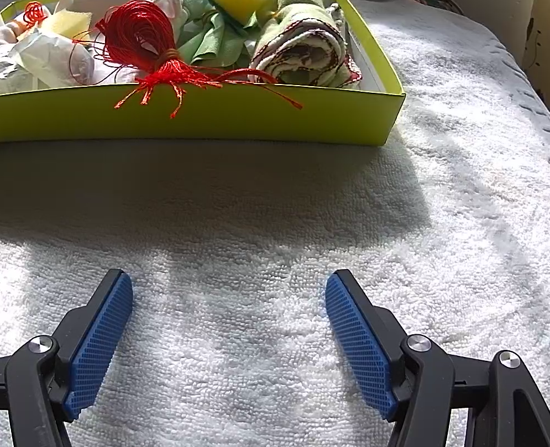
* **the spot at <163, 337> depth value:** 4.3 inches
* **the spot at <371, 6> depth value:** 10.6 inches
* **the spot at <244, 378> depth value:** 4.1 inches
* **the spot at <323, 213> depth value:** 5.6 inches
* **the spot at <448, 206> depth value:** 6.0 inches
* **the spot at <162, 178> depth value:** 5.6 inches
